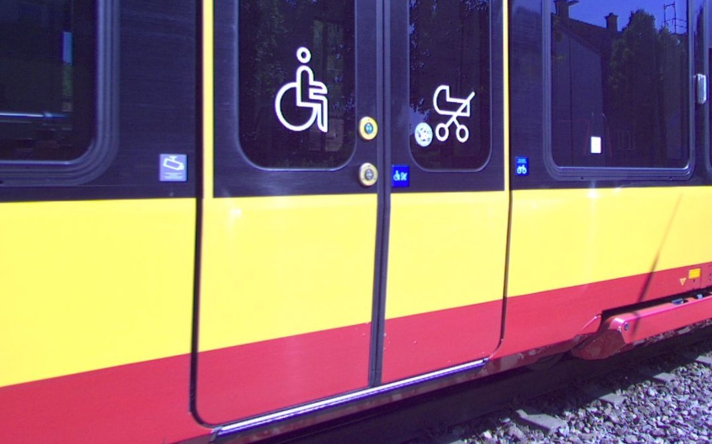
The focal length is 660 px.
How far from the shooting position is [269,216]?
2391 mm

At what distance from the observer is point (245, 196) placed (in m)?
2.35

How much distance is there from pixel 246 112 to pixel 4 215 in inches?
29.4

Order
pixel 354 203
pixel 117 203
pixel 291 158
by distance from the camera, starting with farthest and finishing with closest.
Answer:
pixel 354 203, pixel 291 158, pixel 117 203

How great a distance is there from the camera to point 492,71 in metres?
6.46

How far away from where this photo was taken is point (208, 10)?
2212 mm

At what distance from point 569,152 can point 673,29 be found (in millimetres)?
1268

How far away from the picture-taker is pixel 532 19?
20.6 ft

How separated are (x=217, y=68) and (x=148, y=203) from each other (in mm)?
468

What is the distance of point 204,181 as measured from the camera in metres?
2.23

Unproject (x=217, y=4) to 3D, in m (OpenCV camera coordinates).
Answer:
(-0.46, -0.71, 2.21)

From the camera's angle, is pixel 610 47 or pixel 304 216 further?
pixel 610 47

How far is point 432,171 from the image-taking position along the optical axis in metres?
2.81

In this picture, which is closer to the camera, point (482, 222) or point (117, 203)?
point (117, 203)

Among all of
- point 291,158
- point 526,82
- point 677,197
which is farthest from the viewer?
point 526,82

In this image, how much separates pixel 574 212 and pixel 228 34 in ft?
6.69

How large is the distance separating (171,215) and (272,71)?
60 cm

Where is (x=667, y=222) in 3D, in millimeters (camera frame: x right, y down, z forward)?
(1940, 11, 3957)

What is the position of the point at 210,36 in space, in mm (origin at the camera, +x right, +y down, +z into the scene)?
(-478, -591, 2191)

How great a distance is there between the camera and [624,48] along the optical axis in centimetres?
353

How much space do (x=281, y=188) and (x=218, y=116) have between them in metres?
0.32

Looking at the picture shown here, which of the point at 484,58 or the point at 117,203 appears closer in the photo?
the point at 117,203

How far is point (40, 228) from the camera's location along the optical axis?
1987 mm
